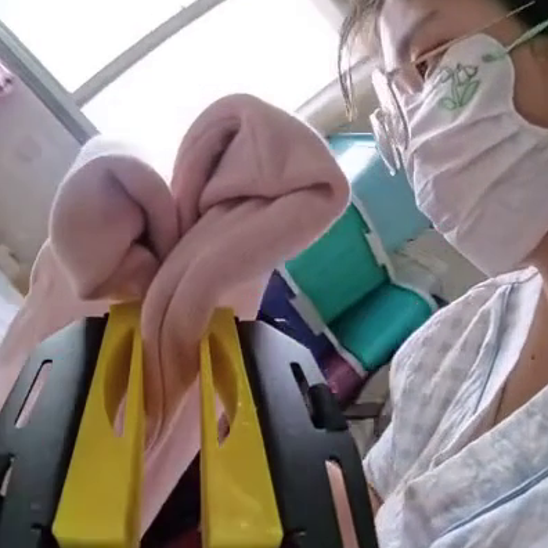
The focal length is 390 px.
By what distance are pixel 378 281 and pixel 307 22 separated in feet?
4.814

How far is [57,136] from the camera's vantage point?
147.3cm

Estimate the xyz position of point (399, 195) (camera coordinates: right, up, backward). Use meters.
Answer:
(0.441, 0.270, -1.341)

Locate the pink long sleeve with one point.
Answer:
(231, 188)

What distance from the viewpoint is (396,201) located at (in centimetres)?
134.7

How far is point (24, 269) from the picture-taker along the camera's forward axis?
143.4 centimetres

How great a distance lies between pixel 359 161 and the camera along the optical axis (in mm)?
1365

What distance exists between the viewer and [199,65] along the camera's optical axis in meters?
1.808

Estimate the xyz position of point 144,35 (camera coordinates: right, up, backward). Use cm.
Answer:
(-56.9, 120.8, -167.6)

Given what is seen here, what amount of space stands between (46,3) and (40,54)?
28.9 cm

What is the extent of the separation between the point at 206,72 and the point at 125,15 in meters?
0.510

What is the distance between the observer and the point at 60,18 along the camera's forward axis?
1531mm

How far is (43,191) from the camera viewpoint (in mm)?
1492

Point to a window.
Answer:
(161, 3)

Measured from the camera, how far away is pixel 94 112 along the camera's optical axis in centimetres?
171.4
